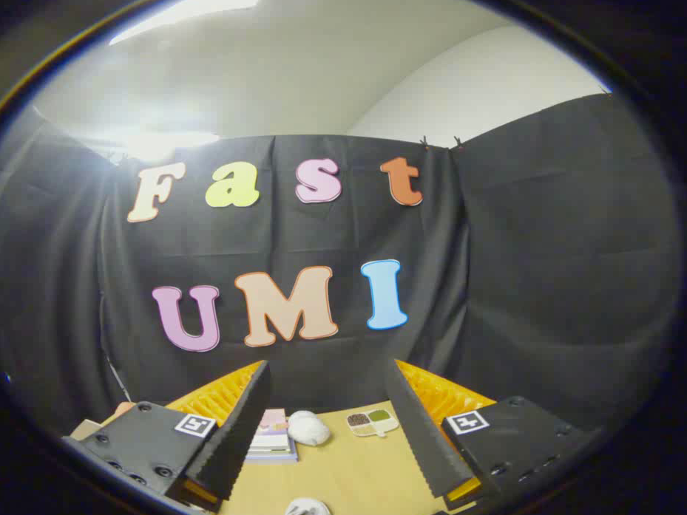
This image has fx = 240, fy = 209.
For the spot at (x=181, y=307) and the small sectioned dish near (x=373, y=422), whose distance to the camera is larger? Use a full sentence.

Of the spot at (x=181, y=307) and the small sectioned dish near (x=373, y=422), the one with the larger depth is the spot at (x=181, y=307).

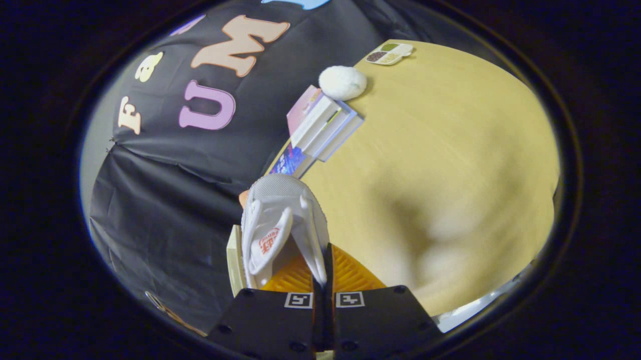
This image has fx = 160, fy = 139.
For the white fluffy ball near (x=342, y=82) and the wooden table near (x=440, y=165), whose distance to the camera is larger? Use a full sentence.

Of the white fluffy ball near (x=342, y=82) and the wooden table near (x=440, y=165), the one with the larger depth is the white fluffy ball.

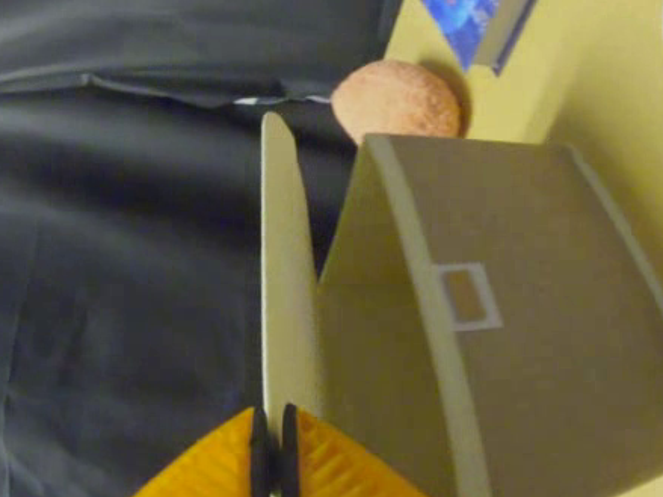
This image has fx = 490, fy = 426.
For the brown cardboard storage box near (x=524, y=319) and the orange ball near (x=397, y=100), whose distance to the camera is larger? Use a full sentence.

Of the brown cardboard storage box near (x=524, y=319) and the orange ball near (x=397, y=100), the one with the larger depth is the orange ball.

